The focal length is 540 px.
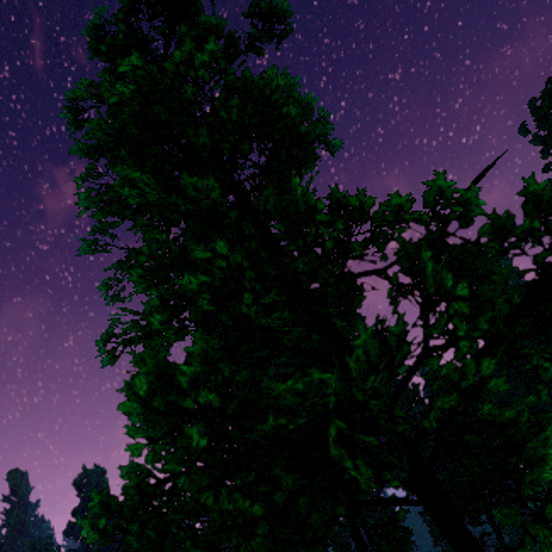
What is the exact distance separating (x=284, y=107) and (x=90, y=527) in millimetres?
6198

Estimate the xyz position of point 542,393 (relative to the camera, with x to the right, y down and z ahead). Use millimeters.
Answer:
(3946, 1802, 8957)

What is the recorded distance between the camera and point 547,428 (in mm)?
3353

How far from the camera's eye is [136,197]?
6.49 meters

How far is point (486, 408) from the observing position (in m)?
4.14

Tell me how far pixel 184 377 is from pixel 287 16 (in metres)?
8.93

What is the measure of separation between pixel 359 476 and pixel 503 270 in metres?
4.58

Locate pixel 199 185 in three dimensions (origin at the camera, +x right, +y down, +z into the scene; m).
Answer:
(-0.99, -1.12, 6.80)

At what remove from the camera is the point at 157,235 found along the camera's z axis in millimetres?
6535

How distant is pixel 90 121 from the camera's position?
8.42m

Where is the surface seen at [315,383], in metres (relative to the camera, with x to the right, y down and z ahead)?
(0.29, 0.89, 4.58)

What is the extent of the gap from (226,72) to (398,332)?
4.88 m

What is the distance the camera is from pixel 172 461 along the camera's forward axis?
12.5 ft

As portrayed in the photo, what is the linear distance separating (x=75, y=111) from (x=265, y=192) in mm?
5950

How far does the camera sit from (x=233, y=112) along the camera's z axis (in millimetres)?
8528

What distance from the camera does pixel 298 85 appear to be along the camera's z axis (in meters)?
11.4

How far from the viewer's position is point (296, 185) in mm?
6120

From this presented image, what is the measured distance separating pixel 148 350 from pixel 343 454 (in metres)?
1.70
